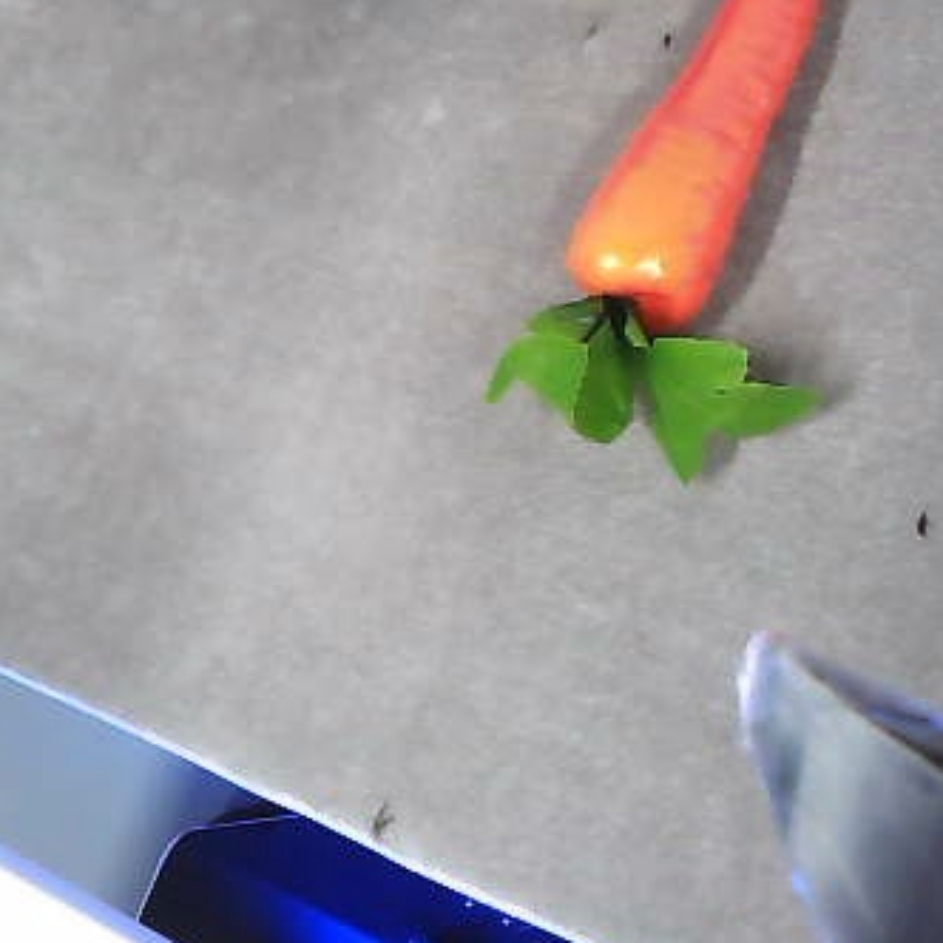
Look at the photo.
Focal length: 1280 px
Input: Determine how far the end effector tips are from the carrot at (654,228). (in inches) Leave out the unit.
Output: 9.5
